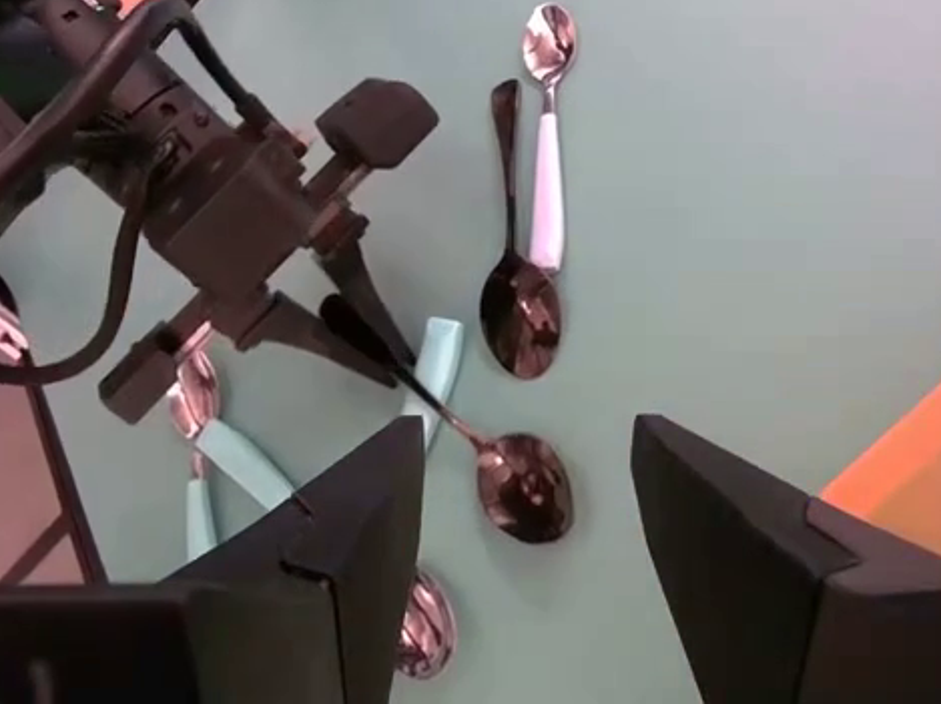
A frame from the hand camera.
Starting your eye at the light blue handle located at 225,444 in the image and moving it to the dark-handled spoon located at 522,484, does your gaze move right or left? right
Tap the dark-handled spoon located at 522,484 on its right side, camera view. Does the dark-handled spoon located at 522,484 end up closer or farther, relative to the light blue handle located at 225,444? closer
